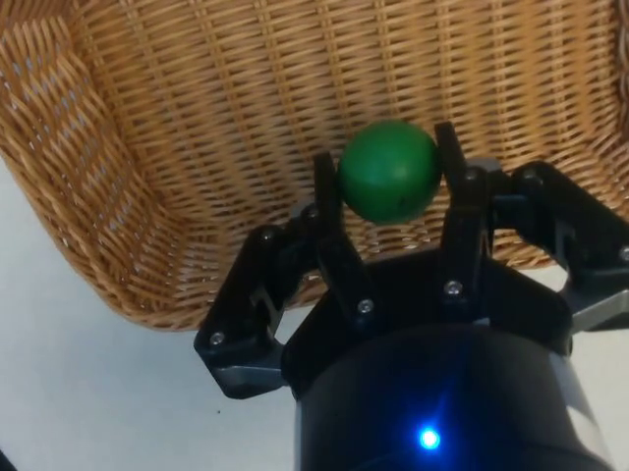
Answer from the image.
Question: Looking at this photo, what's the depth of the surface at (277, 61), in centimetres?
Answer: 27.8 cm

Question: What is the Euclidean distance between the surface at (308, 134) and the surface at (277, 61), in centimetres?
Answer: 3.8 cm

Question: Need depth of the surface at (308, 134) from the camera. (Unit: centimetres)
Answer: 29.7 cm

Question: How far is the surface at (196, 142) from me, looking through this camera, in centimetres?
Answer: 30.1 cm

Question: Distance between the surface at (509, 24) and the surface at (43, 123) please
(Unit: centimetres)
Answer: 21.0 cm

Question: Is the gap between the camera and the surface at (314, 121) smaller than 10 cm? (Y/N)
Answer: N

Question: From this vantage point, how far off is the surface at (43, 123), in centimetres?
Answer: 26.3 cm

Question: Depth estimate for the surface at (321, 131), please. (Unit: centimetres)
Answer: 29.6 cm

